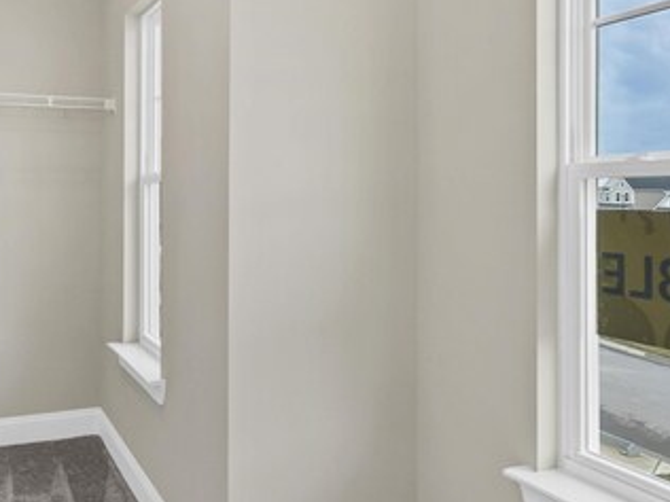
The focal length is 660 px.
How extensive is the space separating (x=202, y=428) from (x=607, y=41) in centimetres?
159

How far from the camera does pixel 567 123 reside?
1.76 metres

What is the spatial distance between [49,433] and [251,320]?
2.06 m

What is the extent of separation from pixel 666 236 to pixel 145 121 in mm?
2177

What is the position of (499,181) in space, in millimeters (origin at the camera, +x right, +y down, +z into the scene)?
(440, -198, 1883)

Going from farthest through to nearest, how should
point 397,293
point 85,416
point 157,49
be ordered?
point 85,416 > point 157,49 > point 397,293

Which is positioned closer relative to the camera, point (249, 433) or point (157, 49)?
point (249, 433)

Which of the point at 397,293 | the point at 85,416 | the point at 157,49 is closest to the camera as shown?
the point at 397,293

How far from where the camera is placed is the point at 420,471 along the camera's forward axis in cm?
224

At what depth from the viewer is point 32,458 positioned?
3119 mm

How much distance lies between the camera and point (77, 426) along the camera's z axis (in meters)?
3.43

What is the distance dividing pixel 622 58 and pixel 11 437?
3192 millimetres

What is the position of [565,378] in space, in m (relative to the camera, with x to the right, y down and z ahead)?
(0.57, 0.32, 1.81)

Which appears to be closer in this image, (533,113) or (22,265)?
(533,113)

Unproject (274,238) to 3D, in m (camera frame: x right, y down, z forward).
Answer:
(-0.18, -0.04, 1.94)

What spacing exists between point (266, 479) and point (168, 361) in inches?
24.3

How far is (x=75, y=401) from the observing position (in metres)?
3.44

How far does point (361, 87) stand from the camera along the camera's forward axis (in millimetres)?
2042

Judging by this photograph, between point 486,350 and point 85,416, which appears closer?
point 486,350

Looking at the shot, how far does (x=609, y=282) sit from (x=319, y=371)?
2.72 ft

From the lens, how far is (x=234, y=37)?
6.01 feet

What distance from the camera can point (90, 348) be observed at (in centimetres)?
346

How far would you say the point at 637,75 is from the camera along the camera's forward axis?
5.35ft
